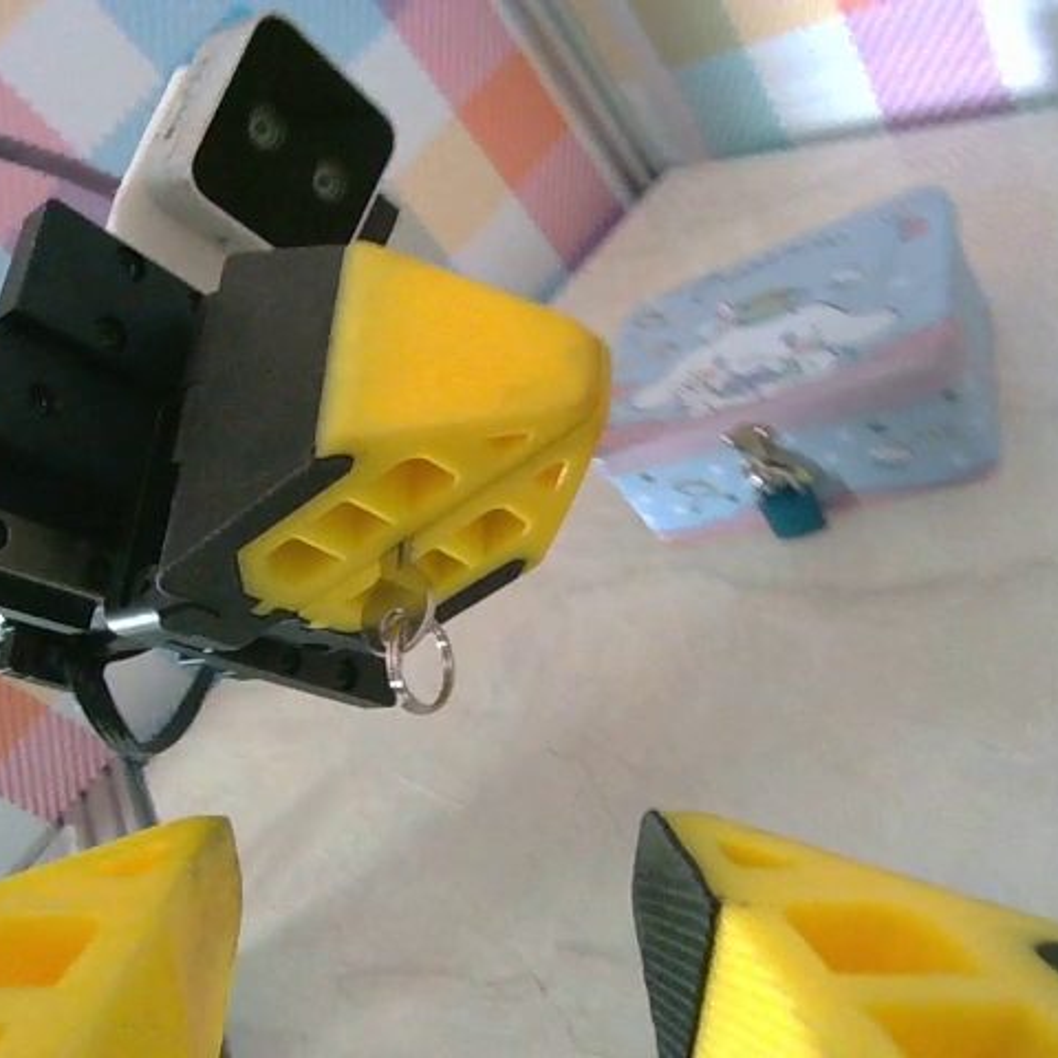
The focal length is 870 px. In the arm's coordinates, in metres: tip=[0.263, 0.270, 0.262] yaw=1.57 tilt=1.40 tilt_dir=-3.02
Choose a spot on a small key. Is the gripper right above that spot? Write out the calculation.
Small key: at (395, 591)
Where the gripper would land: below the image
Offset right in the image: about -0.010 m
Offset up in the image: about 0.052 m
Image right, in the arm's axes = (cos(yaw), sin(yaw)) = (cos(1.57), sin(1.57)) = (0.001, 1.000)
Image up, in the arm's axes = (-sin(yaw), cos(yaw)) = (-1.000, 0.001)
Move = offset right * image right + offset up * image up = -0.010 * (0.001, 1.000) + 0.052 * (-1.000, 0.001) = (-0.052, -0.010) m
Target = tip + move = (0.263, 0.270) + (-0.052, -0.010) = (0.211, 0.260) m
Distance to move = sqrt((-0.052)^2 + (-0.010)^2) = 0.053 m
Lined up (within 0.02 m)? 0.053 >= 0.02, so no
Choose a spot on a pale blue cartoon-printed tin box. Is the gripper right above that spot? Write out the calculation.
Pale blue cartoon-printed tin box: at (832, 355)
Where the gripper would land: below the image
Offset right in the image: about 0.088 m
Offset up in the image: about 0.292 m
Image right, in the arm's axes = (cos(yaw), sin(yaw)) = (cos(1.57), sin(1.57)) = (0.001, 1.000)
Image up, in the arm's axes = (-sin(yaw), cos(yaw)) = (-1.000, 0.001)
Move = offset right * image right + offset up * image up = 0.088 * (0.001, 1.000) + 0.292 * (-1.000, 0.001) = (-0.292, 0.088) m
Target = tip + move = (0.263, 0.270) + (-0.292, 0.088) = (-0.029, 0.358) m
Distance to move = sqrt((-0.292)^2 + 0.088^2) = 0.305 m
Lined up (within 0.02 m)? 0.305 >= 0.02, so no
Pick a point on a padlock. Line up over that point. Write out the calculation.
Padlock: at (792, 503)
Where the gripper would land: below the image
Offset right in the image: about 0.042 m
Offset up in the image: about 0.278 m
Image right, in the arm's axes = (cos(yaw), sin(yaw)) = (cos(1.57), sin(1.57)) = (0.001, 1.000)
Image up, in the arm's axes = (-sin(yaw), cos(yaw)) = (-1.000, 0.001)
Move = offset right * image right + offset up * image up = 0.042 * (0.001, 1.000) + 0.278 * (-1.000, 0.001) = (-0.278, 0.042) m
Target = tip + move = (0.263, 0.270) + (-0.278, 0.042) = (-0.015, 0.312) m
Distance to move = sqrt((-0.278)^2 + 0.042^2) = 0.281 m
Lined up before the move (within 0.02 m)? 0.281 >= 0.02, so no
